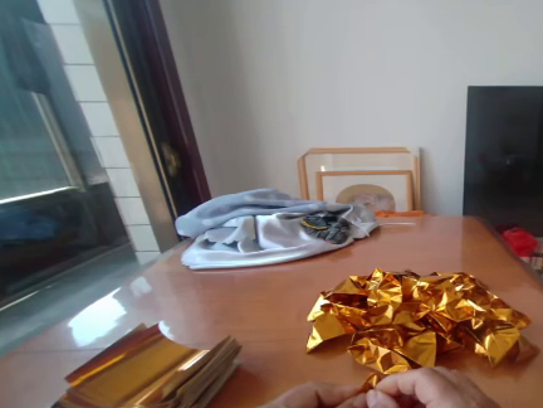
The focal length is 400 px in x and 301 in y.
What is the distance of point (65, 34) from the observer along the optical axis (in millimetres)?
1525

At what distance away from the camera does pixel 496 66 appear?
1201 mm

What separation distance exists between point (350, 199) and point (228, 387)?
131.0 centimetres

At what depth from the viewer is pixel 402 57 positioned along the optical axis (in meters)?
1.357

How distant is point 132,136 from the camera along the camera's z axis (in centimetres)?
154.8

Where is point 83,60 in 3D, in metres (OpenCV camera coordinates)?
(-0.504, -0.554, 1.539)

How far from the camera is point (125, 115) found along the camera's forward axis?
1.526 metres

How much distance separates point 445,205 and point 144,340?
1.220 metres

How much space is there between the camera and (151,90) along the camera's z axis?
147.6 centimetres

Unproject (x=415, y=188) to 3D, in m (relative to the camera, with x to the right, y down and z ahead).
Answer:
(0.577, -0.097, 1.584)

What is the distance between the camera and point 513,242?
1.289 metres

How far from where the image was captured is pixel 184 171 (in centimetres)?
160.6

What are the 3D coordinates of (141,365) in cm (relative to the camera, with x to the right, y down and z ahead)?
(-14.0, 24.8, 52.2)

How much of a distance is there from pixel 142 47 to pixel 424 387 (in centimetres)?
149.2

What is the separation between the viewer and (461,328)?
0.463 m
